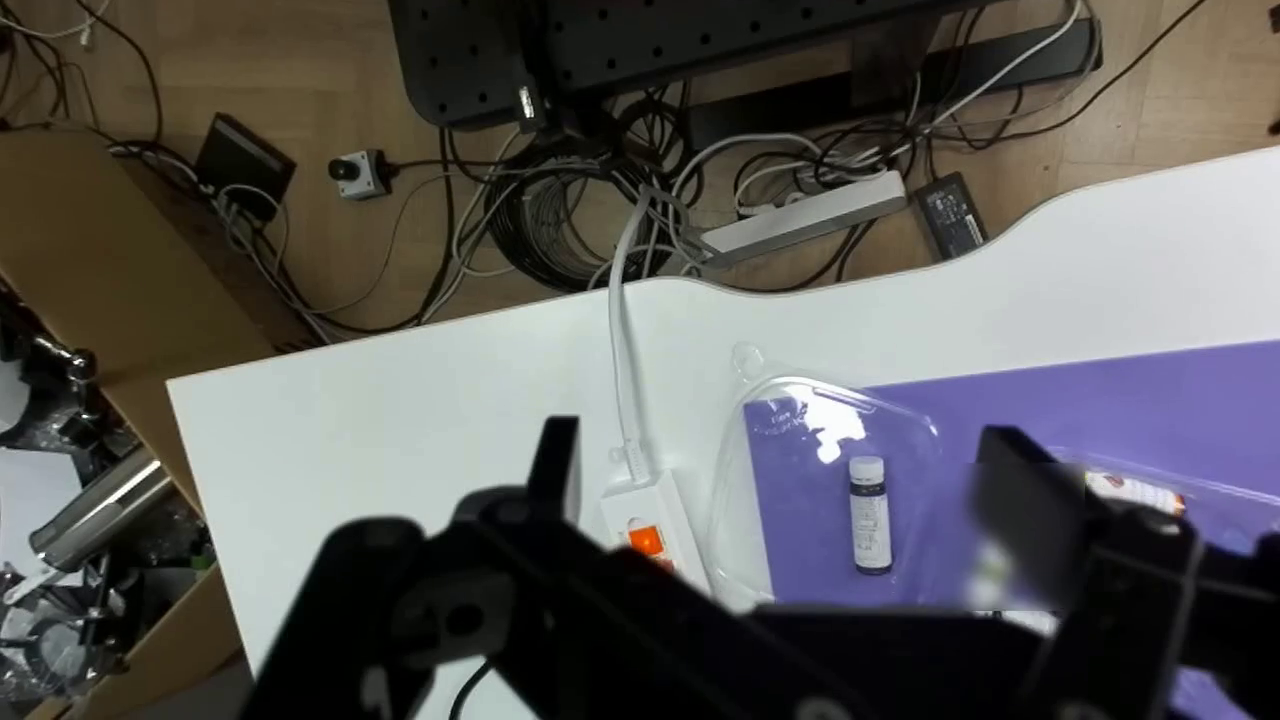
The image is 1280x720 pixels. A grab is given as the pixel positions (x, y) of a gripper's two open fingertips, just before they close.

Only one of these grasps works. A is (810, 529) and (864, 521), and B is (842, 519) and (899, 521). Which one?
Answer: B

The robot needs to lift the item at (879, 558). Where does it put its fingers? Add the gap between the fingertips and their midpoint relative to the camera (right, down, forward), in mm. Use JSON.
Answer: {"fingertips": [[837, 512], [904, 511]], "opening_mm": 44, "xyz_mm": [155, 102, 505]}

